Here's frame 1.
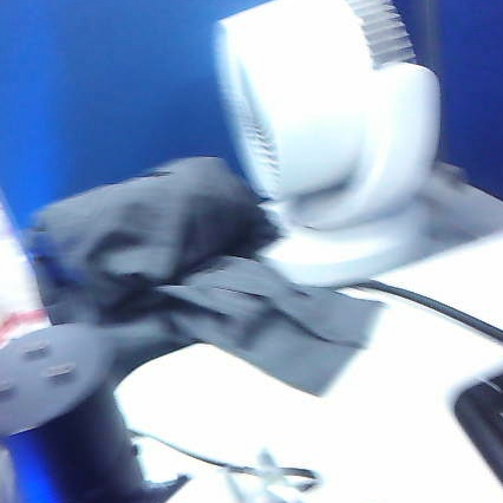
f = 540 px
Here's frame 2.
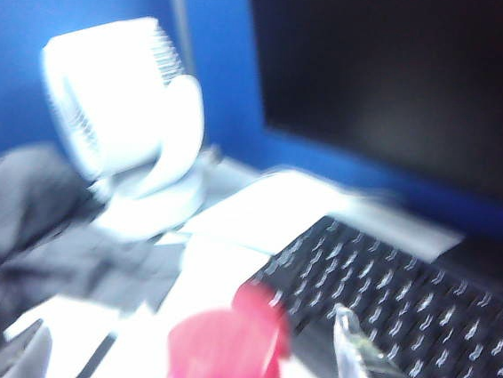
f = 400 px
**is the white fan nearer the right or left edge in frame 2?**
left

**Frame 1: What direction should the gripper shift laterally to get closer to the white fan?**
right

